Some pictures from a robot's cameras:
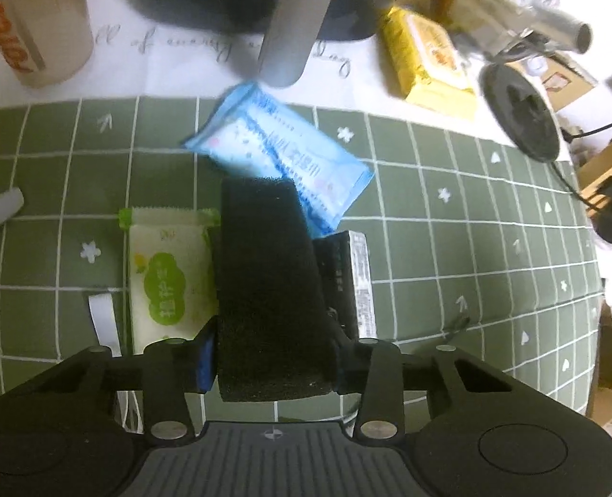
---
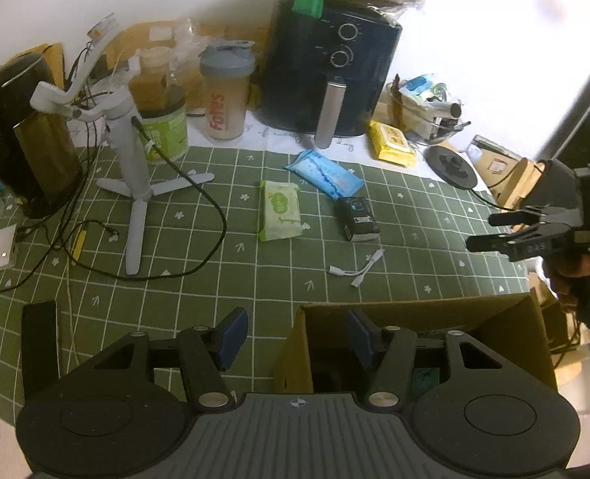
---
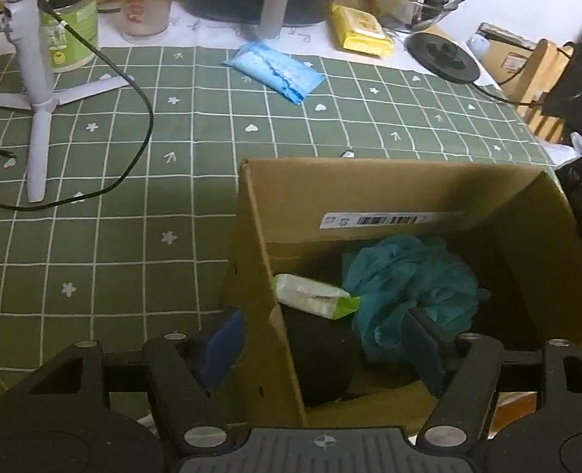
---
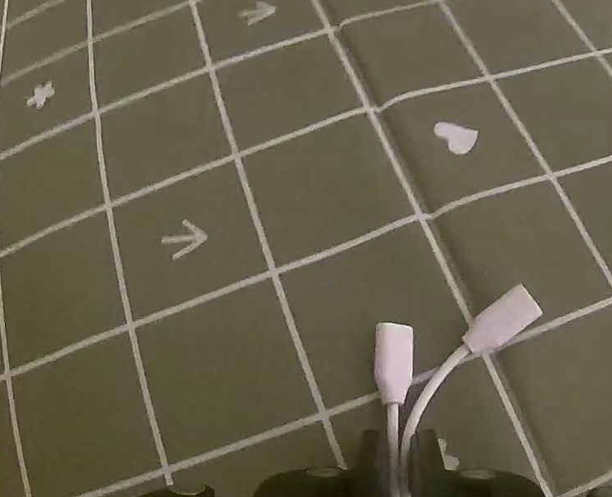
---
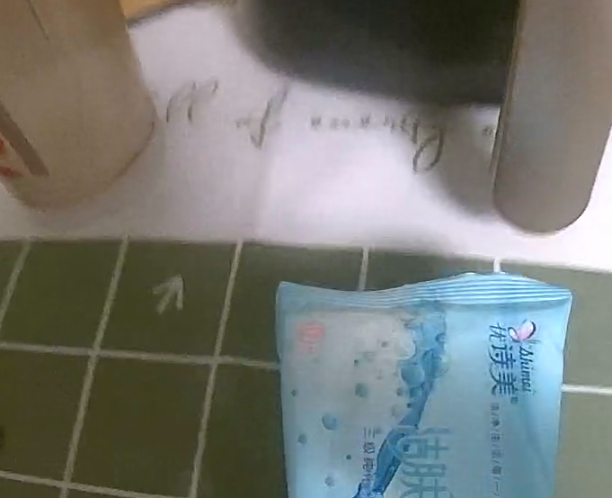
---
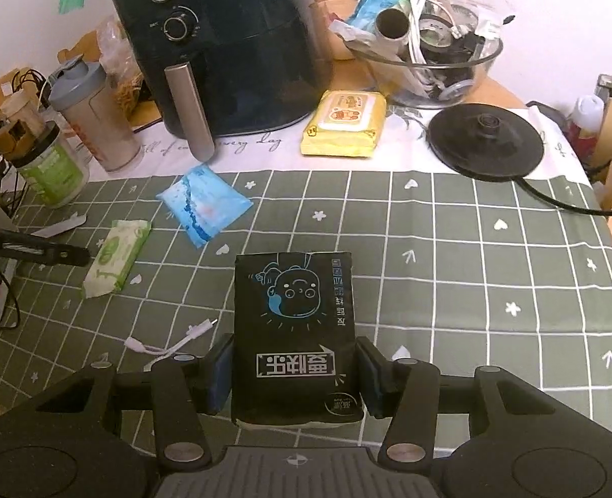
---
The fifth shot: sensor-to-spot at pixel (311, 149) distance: 27.6 centimetres.
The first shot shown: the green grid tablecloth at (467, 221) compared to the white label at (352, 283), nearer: The white label.
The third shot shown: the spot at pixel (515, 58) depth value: 104.2 centimetres.
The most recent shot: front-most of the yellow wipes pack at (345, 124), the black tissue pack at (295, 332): The black tissue pack.
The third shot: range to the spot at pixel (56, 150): 39.3 centimetres.
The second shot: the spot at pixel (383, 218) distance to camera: 47.8 centimetres.
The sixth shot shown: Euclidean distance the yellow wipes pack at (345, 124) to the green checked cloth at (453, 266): 21.4 centimetres.
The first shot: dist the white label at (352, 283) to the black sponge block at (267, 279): 9.2 centimetres.
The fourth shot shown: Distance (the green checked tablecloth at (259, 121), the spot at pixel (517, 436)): 13.9 centimetres.
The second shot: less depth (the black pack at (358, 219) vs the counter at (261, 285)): The counter.
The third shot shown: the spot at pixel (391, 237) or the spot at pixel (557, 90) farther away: The spot at pixel (557, 90).
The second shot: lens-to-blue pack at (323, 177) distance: 48.8 centimetres.
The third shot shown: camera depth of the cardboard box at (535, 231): 30.9 centimetres.
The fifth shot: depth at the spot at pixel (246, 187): 26.8 centimetres.
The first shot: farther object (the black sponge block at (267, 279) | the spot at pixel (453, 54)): The spot at pixel (453, 54).
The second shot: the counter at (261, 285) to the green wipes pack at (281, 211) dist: 11.2 centimetres.
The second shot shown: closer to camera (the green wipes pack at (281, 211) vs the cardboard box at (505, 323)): The cardboard box.
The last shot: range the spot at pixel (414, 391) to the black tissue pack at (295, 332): 5.9 centimetres.
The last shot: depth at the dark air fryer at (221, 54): 40.9 centimetres.
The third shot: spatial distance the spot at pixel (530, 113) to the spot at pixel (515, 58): 46.4 centimetres.
